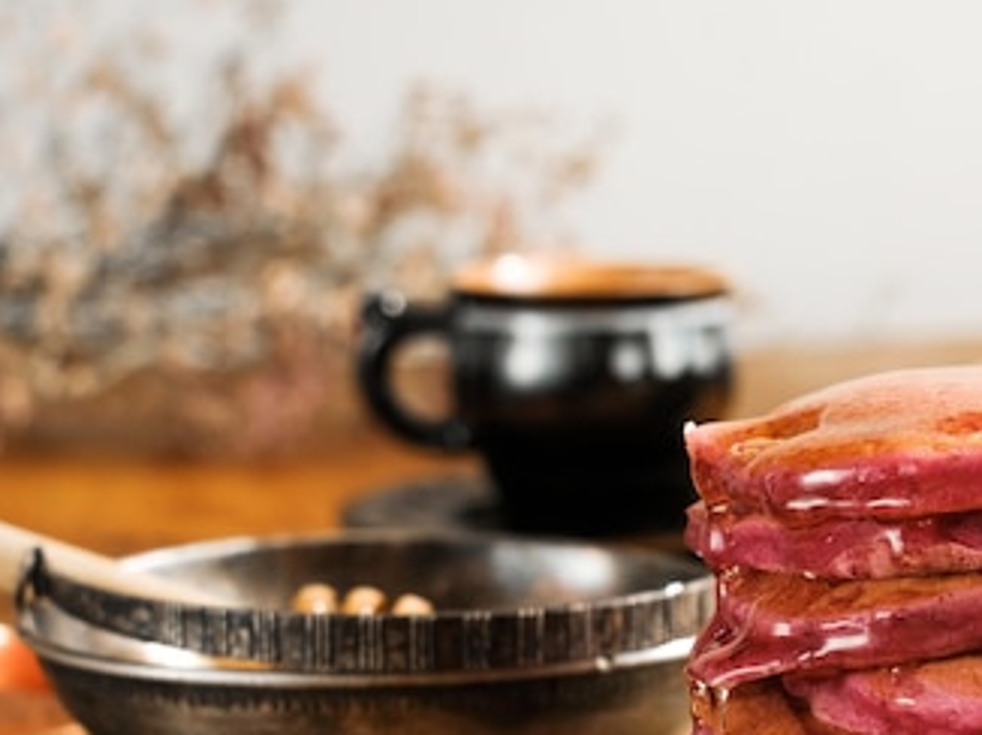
1. What gripper opening do I need for the black coffee mug? No need to be exact.
10 cm.
2. Is the metal bowl farther from the camera than the black coffee mug, or is it the other way around?
The black coffee mug.
3. Distance, the metal bowl at (399,712) to the black coffee mug at (564,384)? No need to be exact.
36 cm.
